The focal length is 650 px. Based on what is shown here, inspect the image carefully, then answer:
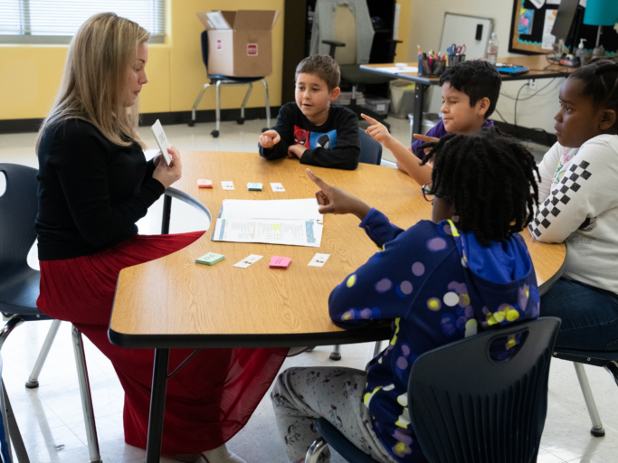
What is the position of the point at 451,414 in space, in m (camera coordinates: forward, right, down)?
(1.11, 0.24, 0.31)

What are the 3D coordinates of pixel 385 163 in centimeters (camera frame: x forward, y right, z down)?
(503, 59, -53)

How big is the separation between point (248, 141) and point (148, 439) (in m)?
4.41

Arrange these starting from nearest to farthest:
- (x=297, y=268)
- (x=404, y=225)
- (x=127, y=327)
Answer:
(x=127, y=327) < (x=297, y=268) < (x=404, y=225)

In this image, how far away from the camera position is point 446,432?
3.69 ft

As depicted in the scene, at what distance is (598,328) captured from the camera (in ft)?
5.21

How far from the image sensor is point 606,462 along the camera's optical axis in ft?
6.01

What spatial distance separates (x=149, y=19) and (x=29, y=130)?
146 cm

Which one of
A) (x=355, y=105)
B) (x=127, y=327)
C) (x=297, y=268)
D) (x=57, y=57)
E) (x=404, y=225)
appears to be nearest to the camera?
(x=127, y=327)

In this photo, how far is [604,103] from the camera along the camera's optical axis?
1.64 metres

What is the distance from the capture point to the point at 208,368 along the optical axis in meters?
1.65

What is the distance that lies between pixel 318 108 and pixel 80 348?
1250 millimetres

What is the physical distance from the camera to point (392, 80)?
6.81 meters

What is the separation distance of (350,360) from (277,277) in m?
1.04

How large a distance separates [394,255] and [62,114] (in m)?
0.97

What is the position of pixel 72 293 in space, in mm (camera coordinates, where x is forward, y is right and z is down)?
(1666, -600, 158)

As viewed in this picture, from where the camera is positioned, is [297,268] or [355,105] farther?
[355,105]

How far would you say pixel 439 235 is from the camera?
1.12 metres

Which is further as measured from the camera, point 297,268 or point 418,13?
point 418,13

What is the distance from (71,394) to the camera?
2060 mm

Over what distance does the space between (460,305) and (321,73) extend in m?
1.52

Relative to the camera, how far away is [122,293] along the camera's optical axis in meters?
1.31

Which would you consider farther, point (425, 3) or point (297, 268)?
point (425, 3)
